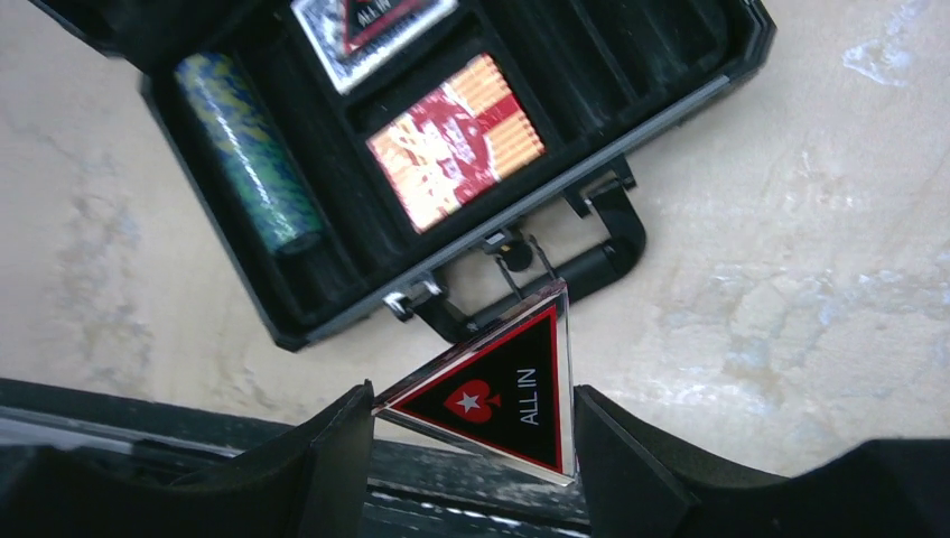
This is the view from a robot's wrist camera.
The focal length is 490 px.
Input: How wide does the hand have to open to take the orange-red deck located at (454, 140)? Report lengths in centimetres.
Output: About 8.9 centimetres.
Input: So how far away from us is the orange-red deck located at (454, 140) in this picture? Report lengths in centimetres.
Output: About 28.3 centimetres.
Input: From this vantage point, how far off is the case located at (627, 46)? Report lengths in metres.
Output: About 0.268 metres.
